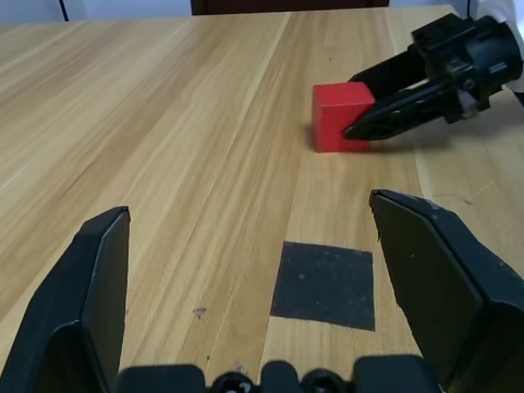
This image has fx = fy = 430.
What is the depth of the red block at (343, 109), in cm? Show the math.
True size ≈ 5.3 cm
Edges: (343, 83), (343, 151)
Size in pixels = 151 − 83 = 68 px
Depth = focal length × true size / size in pixels = 430 × 5.3 / 68 = 33.5 cm
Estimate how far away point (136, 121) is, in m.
0.403
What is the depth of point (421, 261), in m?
0.095
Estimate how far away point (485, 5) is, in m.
0.282
